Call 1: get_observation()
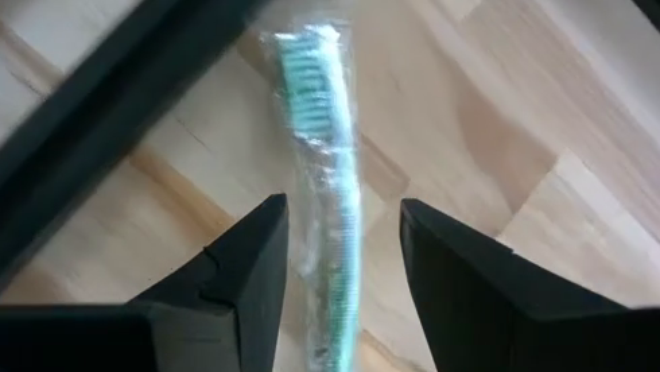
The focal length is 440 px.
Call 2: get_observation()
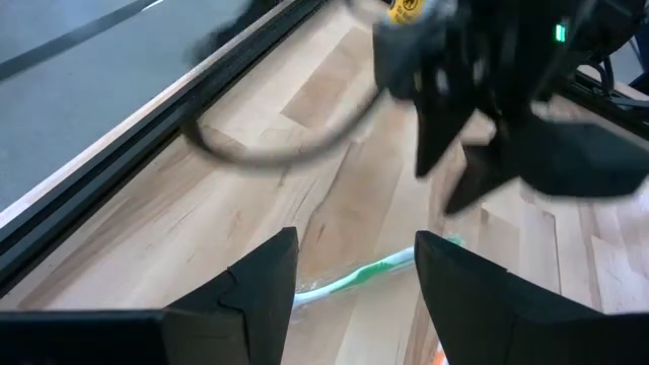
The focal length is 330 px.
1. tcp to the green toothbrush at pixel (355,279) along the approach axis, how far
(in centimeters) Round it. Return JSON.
{"answer_cm": 11}
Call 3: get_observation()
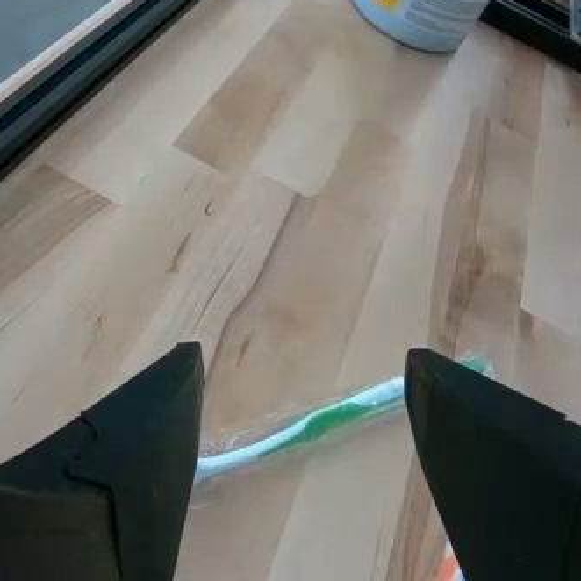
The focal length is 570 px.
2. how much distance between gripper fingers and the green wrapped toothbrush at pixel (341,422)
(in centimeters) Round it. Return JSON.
{"answer_cm": 15}
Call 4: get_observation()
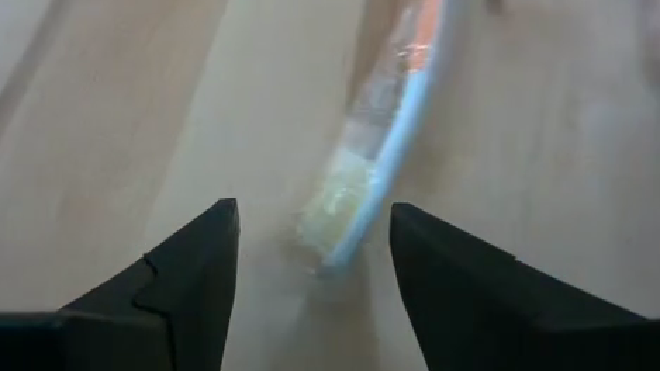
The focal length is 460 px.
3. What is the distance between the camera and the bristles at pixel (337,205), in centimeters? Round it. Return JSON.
{"answer_cm": 13}
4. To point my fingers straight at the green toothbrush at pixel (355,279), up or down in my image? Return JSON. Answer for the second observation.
{"answer": "down"}
